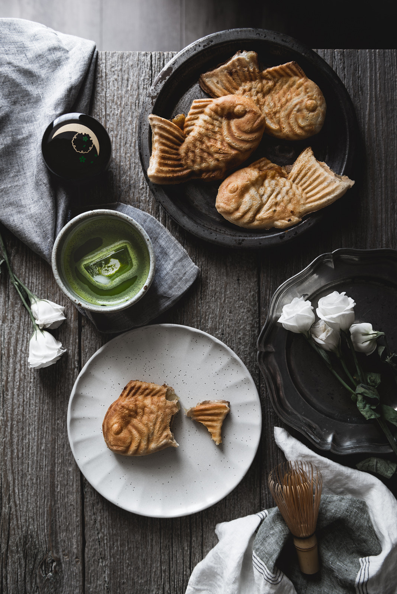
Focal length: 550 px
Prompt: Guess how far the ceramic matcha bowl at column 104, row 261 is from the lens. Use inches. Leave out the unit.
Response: 22.2

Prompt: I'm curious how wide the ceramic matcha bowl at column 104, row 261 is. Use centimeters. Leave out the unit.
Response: 10.4

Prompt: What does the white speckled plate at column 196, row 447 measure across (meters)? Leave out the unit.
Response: 0.206

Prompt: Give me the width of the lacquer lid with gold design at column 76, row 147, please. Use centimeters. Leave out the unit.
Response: 7.1

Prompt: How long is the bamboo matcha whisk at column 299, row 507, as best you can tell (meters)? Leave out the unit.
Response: 0.114

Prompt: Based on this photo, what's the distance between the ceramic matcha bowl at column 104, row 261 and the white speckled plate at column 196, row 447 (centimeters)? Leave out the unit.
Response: 22.1

